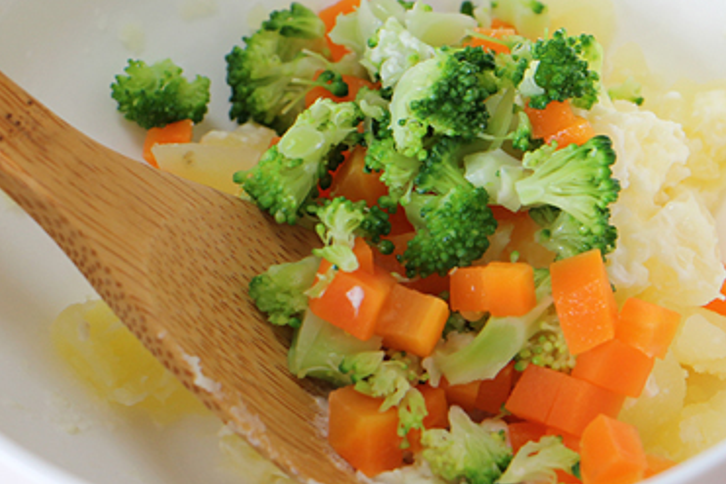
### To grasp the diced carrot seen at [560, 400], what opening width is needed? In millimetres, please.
10

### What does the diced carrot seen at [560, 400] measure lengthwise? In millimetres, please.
19

